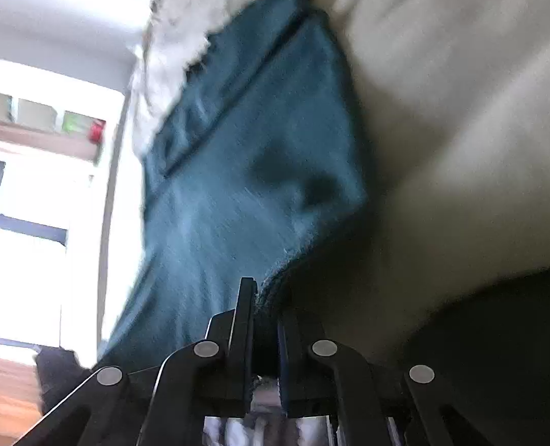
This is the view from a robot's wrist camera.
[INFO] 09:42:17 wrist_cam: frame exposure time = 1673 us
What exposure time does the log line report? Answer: 1673 us
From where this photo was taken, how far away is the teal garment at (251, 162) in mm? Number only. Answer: 325
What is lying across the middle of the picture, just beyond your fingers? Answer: It is a piece of dark blue-green fabric.
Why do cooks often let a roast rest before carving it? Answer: Resting helps the meat hold on to its juices, so less runs out when it is cut.
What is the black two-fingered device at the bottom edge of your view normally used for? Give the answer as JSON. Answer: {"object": "gripper", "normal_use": "grasping and holding objects"}
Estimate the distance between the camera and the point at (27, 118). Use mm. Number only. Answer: 2088
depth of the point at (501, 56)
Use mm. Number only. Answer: 134
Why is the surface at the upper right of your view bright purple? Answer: It isn't purple; the surface at the upper right is a beige or greyish-tan colour.
